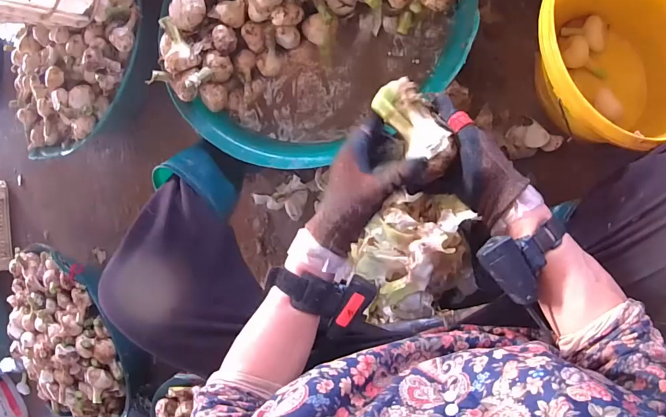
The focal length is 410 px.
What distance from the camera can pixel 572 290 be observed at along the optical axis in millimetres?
327

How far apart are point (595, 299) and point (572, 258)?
1.86 inches

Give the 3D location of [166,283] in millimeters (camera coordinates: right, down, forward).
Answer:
(-213, 102, 490)

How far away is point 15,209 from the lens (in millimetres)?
1215

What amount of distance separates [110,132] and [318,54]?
26.46 inches

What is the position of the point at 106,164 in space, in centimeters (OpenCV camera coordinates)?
(-60.2, -9.7, 95.8)

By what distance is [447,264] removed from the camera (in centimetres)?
59.7

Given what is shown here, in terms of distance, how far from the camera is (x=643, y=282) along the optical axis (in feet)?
1.05

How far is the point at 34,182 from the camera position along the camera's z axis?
114.3 centimetres

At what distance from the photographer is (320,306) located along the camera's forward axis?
391 millimetres

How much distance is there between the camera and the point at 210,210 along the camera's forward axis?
54.9 centimetres

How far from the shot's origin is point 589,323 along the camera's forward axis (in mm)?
311

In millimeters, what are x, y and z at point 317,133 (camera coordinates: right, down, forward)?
(-25, -119, 639)

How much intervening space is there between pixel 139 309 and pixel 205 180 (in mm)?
219

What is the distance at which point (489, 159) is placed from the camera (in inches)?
14.32
